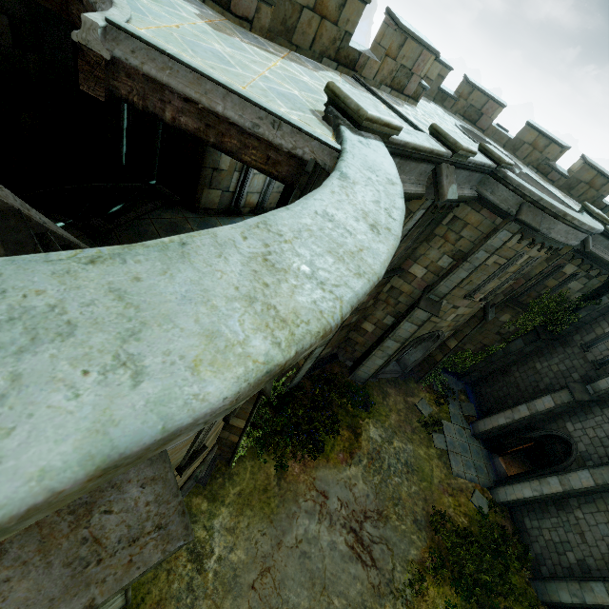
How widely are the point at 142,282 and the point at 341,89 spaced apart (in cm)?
443

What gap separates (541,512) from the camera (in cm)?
1299

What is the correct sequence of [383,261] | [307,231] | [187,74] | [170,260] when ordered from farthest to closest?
[187,74], [383,261], [307,231], [170,260]

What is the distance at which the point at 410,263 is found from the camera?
11805 millimetres

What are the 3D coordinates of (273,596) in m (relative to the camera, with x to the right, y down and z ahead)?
(-0.89, 8.40, 8.77)

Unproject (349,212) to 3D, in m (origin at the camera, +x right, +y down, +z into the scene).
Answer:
(0.37, -0.75, 2.48)

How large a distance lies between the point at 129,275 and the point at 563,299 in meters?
18.8

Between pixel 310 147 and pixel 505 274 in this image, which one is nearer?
pixel 310 147

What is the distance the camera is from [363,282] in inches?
75.5

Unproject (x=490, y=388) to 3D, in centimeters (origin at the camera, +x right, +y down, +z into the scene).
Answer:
(1070, 484, 1752)

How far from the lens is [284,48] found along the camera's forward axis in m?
6.63

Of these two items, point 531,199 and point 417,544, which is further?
point 417,544

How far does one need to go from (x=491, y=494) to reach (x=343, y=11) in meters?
18.8

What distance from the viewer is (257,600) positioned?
8562 mm

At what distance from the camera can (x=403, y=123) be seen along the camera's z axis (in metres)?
7.25

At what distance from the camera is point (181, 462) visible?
169 inches

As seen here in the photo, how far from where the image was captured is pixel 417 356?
52.6 feet

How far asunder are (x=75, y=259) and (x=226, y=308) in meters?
0.59

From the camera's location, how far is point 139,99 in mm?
3357

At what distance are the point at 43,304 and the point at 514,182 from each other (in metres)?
11.1

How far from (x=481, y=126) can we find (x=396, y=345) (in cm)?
1247

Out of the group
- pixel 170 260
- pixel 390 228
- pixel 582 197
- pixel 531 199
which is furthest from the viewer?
pixel 582 197

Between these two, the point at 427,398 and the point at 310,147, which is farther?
the point at 427,398
